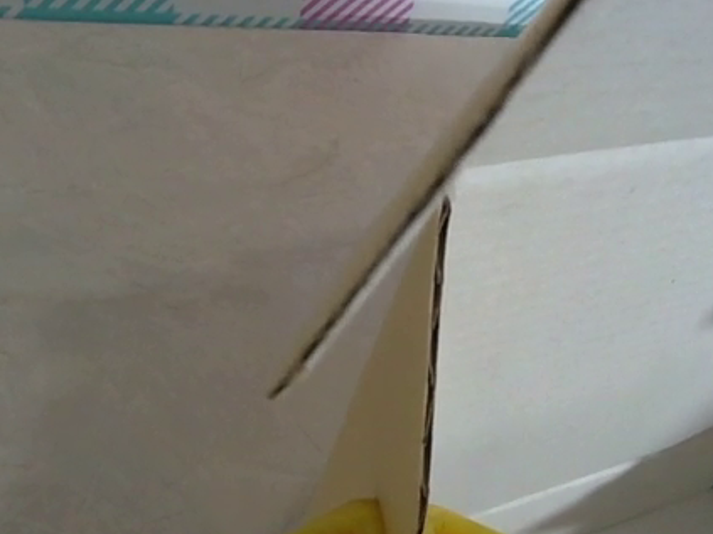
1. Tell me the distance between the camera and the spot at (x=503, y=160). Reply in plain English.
Approximately 3.5 inches.
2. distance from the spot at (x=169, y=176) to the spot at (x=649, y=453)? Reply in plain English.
I get 9.6 inches.
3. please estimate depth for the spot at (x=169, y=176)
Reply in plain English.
The camera is 12.9 inches from the spot at (x=169, y=176).
